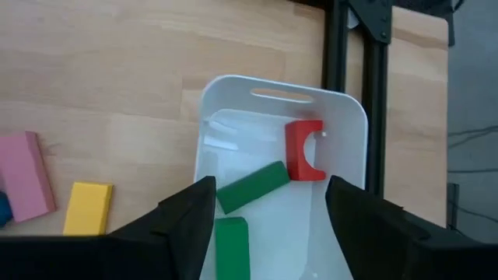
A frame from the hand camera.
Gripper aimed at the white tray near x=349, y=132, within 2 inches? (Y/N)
N

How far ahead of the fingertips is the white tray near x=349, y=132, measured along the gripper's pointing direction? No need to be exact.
roughly 5 inches

